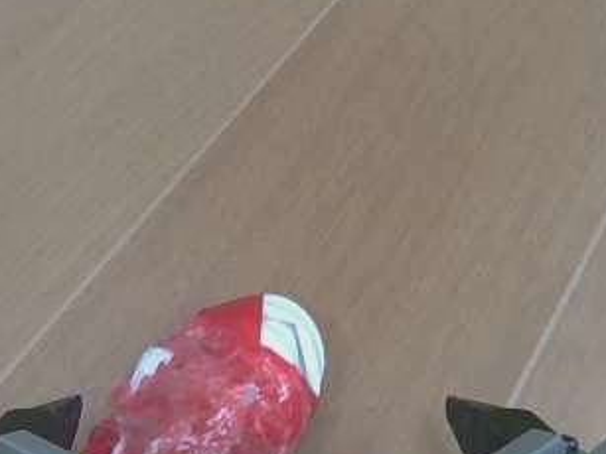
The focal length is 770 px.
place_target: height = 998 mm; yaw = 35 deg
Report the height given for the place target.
998 mm
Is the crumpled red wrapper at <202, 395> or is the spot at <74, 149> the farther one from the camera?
the spot at <74, 149>
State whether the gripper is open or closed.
The gripper is open, with its two fingertips far apart.
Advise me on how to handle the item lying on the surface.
Grip it gently across its sides, since its shiny, uneven surface may slip or crumple.
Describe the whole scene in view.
The camera looks down at a brown, wood-look surface crossed by pale diagonal seams. A shiny red object with white patches and a rounded white end lies near the bottom, left of center. Dark gripper fingertips show at the two lower corners.
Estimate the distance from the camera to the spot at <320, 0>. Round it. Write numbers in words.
thirty-four centimetres
